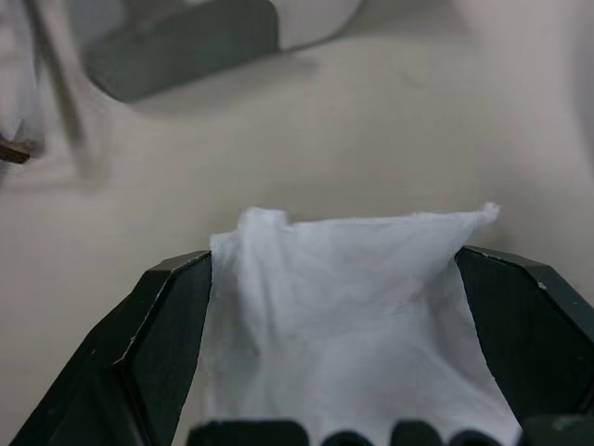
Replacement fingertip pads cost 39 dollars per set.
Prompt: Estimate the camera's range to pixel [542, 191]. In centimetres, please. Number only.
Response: 10.9

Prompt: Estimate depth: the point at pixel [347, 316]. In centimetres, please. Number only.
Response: 9.4

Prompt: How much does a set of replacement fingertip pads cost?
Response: A set of replacement fingertip pads costs 39 dollars.

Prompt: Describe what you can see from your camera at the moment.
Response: Two black gripper jaws reach in from the lower sides, with a soft, wrinkled white piece of tissue or cloth between them. Behind it is a pale, plain surface, with a blurry grey and white object near the top and part of another whitish item at the left edge.

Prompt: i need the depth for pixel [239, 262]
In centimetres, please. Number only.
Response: 9.5

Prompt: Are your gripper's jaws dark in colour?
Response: Yes, they're black.

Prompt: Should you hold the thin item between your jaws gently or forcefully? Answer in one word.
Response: Gently

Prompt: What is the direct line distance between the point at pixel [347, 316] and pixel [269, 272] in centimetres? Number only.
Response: 2.3

